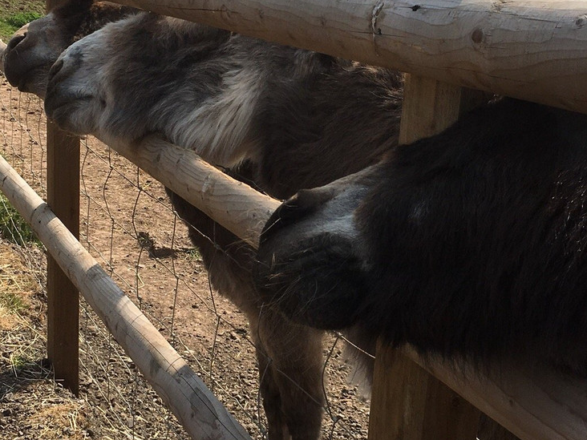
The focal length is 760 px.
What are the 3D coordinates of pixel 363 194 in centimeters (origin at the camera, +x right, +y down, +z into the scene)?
(12, -4, 125)

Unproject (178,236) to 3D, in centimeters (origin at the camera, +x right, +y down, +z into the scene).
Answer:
(-86, 13, 570)

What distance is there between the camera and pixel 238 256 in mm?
2746

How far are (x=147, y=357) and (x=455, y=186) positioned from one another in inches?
55.3

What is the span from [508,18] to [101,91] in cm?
177

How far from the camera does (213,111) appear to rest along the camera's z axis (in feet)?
7.45

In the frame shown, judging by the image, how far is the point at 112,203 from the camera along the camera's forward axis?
622 cm

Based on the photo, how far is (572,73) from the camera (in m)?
0.94

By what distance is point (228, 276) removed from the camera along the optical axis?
2.86 meters

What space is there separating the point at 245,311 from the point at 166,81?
0.97 metres

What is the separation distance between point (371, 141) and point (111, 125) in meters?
1.00

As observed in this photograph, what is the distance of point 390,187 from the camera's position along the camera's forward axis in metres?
1.20

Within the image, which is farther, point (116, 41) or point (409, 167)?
point (116, 41)

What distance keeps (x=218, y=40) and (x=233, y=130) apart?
1.20 ft

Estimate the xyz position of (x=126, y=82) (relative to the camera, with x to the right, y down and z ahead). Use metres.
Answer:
(-0.54, -0.45, 2.46)

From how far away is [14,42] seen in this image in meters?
3.03

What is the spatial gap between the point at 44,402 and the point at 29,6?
1238 centimetres

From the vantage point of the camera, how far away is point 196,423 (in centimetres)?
202

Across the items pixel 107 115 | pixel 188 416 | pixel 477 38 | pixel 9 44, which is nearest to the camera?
pixel 477 38

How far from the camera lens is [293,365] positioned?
2952mm

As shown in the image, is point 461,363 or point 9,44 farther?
point 9,44

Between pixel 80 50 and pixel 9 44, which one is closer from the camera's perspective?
pixel 80 50

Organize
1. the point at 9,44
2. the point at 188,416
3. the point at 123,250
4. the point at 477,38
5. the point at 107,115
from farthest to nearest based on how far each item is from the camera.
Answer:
the point at 123,250 > the point at 9,44 > the point at 107,115 > the point at 188,416 > the point at 477,38
